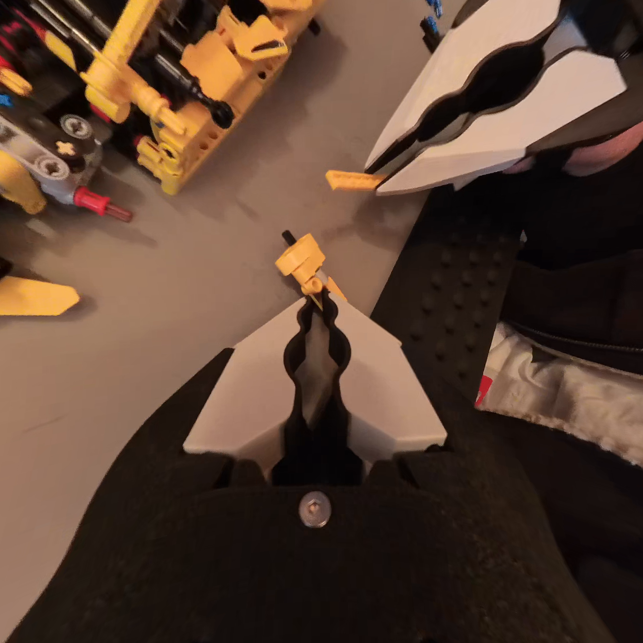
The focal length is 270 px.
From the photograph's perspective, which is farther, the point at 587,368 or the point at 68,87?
the point at 587,368

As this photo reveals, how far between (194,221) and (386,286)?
12.3 centimetres

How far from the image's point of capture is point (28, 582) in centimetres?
9.0

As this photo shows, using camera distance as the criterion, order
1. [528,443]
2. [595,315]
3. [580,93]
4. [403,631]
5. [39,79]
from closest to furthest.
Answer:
[403,631] < [39,79] < [580,93] < [528,443] < [595,315]

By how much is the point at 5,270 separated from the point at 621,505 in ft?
0.998

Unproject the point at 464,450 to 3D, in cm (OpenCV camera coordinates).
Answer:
(3.4, 3.1, 6.4)

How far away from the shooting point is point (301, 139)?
6.41 inches

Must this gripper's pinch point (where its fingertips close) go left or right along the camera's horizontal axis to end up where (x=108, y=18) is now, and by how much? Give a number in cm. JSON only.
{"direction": "left", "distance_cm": 6.1}

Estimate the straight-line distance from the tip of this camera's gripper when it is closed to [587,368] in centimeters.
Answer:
25.8

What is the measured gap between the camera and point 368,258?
186 mm

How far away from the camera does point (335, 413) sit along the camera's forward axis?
0.492 feet

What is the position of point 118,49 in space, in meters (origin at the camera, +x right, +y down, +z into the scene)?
(-0.054, -0.073, 0.072)

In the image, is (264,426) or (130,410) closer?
(264,426)

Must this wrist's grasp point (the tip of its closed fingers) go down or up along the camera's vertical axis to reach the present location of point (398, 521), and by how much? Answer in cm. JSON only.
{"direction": "down", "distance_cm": 5.0}

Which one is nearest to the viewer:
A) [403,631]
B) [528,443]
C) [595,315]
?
[403,631]

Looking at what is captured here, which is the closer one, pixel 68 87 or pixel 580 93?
pixel 68 87

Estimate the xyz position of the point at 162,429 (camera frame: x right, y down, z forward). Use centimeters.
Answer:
(-4.0, 2.7, 6.8)

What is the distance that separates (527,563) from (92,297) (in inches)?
5.75

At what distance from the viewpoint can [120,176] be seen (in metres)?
0.112

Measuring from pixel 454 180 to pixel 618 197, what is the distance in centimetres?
20.2

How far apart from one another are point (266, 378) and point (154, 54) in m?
0.103

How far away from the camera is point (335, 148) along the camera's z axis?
0.177 meters

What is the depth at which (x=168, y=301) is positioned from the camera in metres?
0.119

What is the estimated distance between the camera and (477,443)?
0.213 feet

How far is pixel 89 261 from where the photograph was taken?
0.105 meters

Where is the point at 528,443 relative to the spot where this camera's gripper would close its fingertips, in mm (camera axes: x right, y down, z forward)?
(148, 102, 40)
